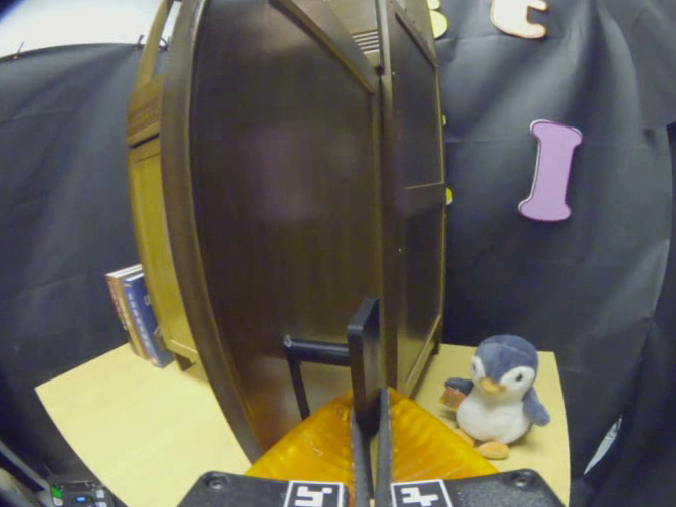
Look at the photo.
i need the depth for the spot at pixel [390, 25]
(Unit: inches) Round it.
12 inches.
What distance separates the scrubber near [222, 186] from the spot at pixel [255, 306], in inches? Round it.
I don't see any scrubber in this image.
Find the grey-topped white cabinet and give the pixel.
I can't spot any grey-topped white cabinet.
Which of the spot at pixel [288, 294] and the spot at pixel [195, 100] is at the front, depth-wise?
The spot at pixel [195, 100].
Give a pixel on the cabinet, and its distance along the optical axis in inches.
[286, 229], 7 inches
